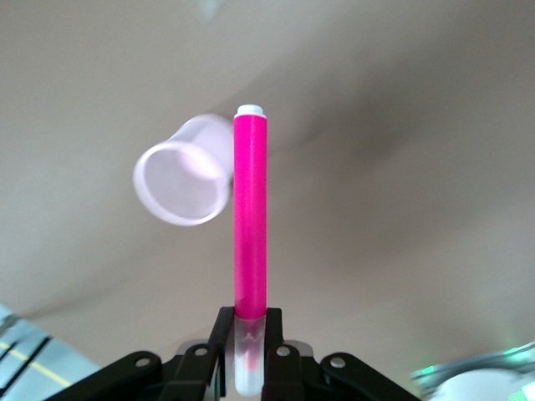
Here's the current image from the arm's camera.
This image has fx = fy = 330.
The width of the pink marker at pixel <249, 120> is 0.014 m.
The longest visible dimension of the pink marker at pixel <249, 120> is 0.095 m.
